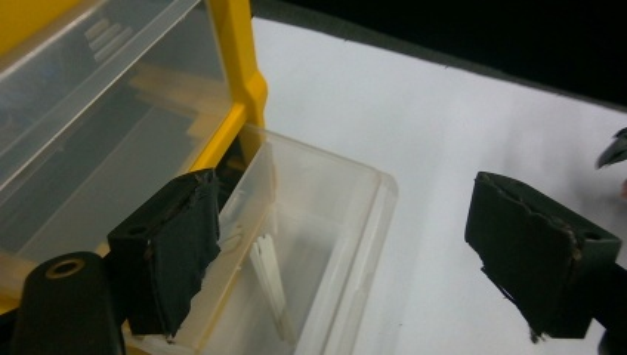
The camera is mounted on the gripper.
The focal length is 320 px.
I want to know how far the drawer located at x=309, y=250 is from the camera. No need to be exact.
I'd say 25 cm.
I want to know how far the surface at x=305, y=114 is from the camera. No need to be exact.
I'd say 33 cm.
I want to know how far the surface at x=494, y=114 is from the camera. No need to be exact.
I'd say 34 cm.
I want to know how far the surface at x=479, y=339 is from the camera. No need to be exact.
I'd say 22 cm.
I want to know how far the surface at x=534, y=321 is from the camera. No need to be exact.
I'd say 7 cm.
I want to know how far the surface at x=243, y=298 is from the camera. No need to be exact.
I'd say 23 cm.
